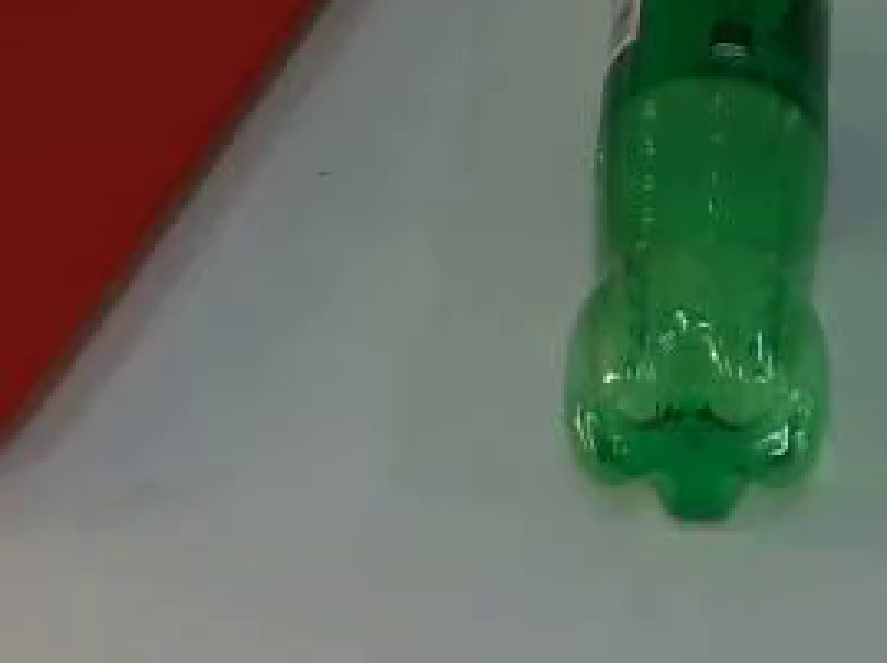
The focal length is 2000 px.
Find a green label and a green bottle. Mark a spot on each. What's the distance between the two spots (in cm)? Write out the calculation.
Green label: pixel (723, 1), depth ~ 51.6 cm
Green bottle: pixel (694, 364), depth ~ 45.0 cm
Gap across the image ~ 9.5 cm
Depth gap = 51.6 - 45.0 = 6.6 cm
Straight-line distance = sqrt(gap across the image**2 + depth gap**2) = sqrt(9.5**2 + 6.6**2) = 11.6 cm
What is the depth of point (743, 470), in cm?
47.2
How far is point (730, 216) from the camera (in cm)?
47.2
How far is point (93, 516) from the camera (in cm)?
48.6
